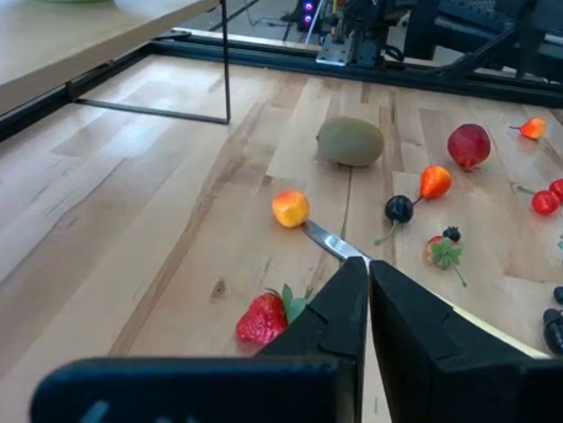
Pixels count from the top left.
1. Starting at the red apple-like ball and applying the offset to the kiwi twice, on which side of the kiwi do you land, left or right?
left
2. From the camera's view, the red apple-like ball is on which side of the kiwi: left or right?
right
